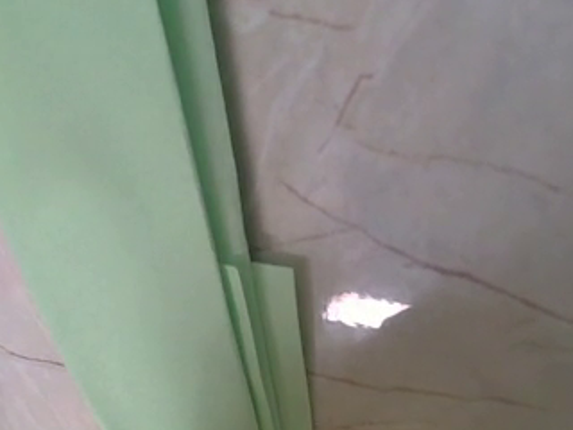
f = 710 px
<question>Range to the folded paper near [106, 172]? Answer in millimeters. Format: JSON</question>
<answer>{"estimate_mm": 79}</answer>
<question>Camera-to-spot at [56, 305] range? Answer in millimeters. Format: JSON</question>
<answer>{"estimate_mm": 93}</answer>
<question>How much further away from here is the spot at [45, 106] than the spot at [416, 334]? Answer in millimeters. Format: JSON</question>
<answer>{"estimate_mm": 21}</answer>
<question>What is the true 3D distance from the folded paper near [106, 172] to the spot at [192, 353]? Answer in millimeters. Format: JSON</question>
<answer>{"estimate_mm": 23}</answer>
